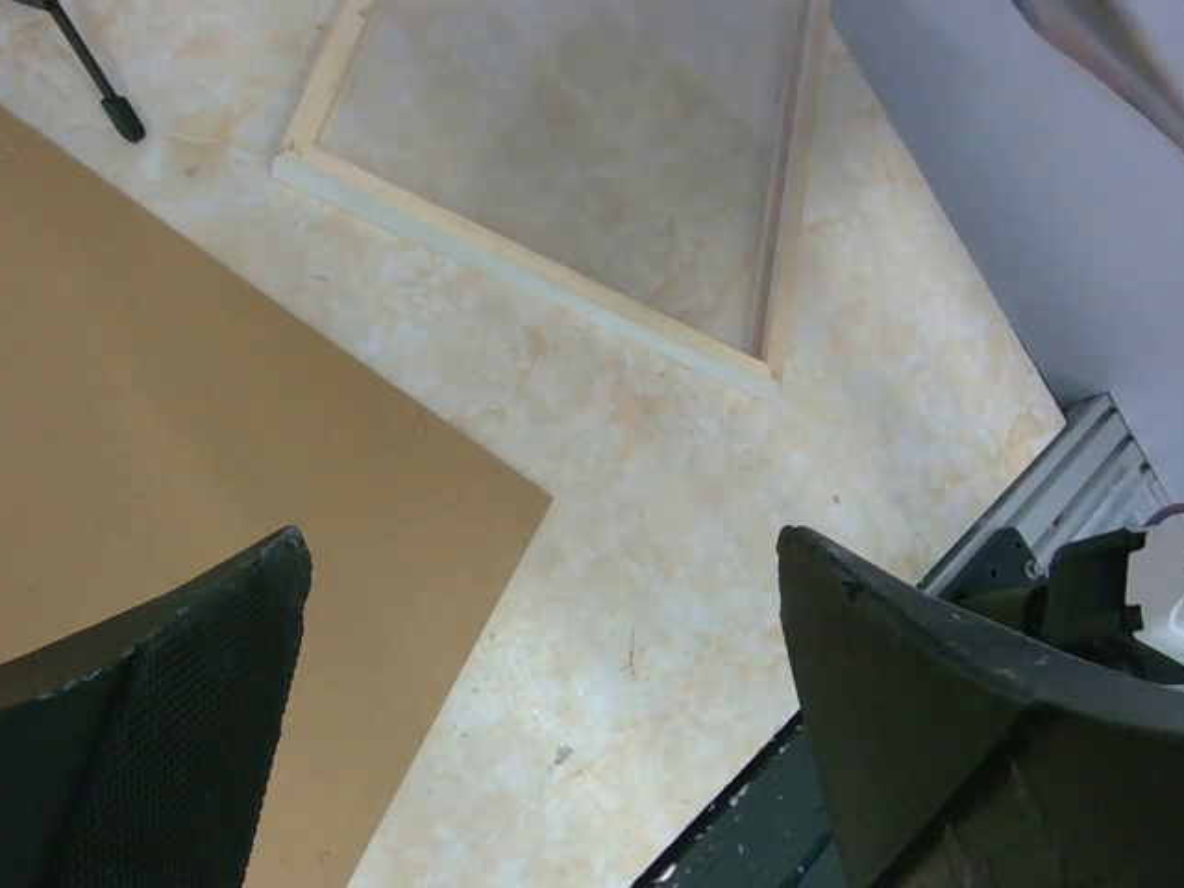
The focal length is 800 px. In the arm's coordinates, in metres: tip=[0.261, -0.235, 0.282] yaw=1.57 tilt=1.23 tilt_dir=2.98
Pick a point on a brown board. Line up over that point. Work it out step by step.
Brown board: pixel (49, 415)
Going straight down, the gripper lands at: (312, 646)
Error right in the image ≈ -0.126 m
Error up in the image ≈ 0.095 m
Image right, in the arm's axes = (cos(yaw), sin(yaw)) = (cos(1.57), sin(1.57)) = (0.001, 1.000)
Image up, in the arm's axes = (-sin(yaw), cos(yaw)) = (-1.000, 0.001)
Move = error right × image right + error up × image up = -0.126 × (0.001, 1.000) + 0.095 × (-1.000, 0.001) = (-0.095, -0.126) m
Goal = tip + move = (0.261, -0.235) + (-0.095, -0.126) = (0.166, -0.361) m
Length of the move = √((-0.095)² + (-0.126)²) = 0.158 m
Lined up to begin with (within 0.02 m)? 0.158 ≥ 0.02, so no
